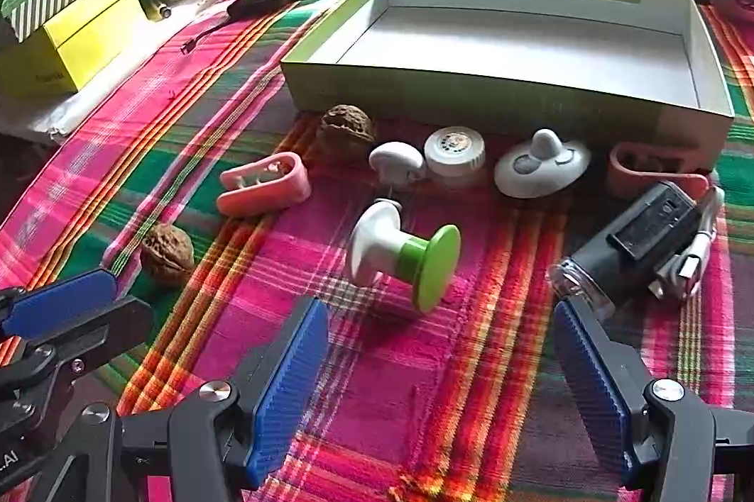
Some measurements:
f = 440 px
After a horizontal flip of the picture, would the white domed knob near (541, 163) sit further to the left or right than the pink oval plastic clip?
Left.

Which direction, right or left, must x grow across the image so that the white round disc gets a smaller x than the pink oval plastic clip?
Left.

Approaching the white domed knob near (541, 163) to sweep it over to the small white mushroom-shaped knob near (395, 162): come at it from the right or left, in camera terms?
Right.

